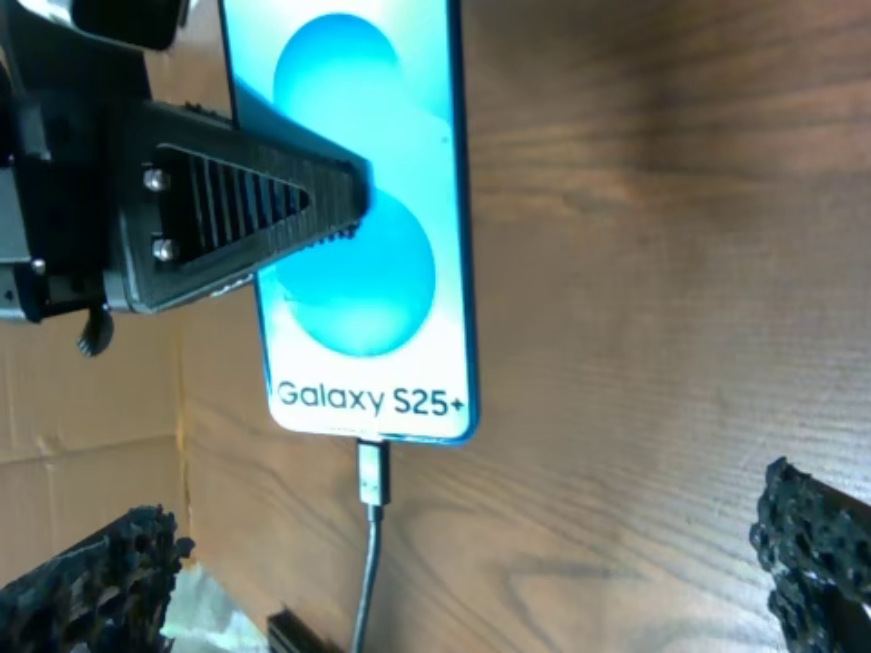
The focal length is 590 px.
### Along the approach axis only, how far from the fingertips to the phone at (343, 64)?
10.9 cm

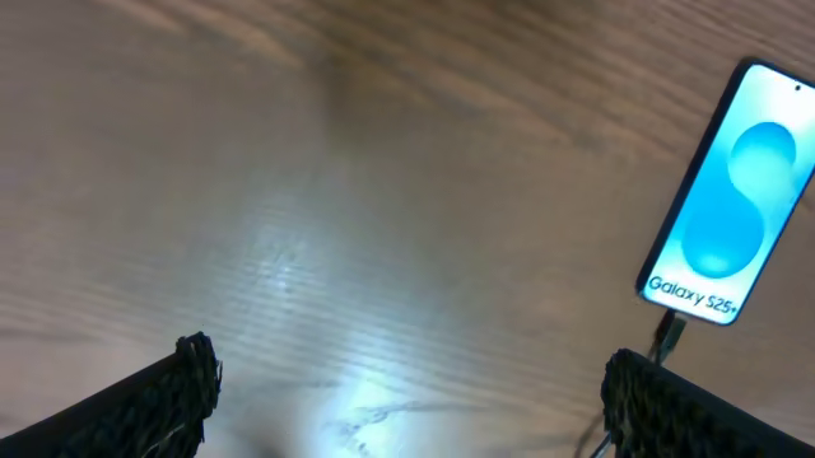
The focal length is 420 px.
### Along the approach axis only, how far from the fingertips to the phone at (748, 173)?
17.4 cm

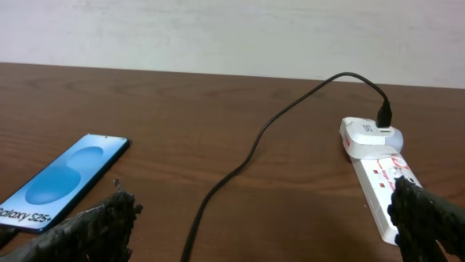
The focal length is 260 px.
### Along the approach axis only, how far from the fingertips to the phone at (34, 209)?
13.4 cm

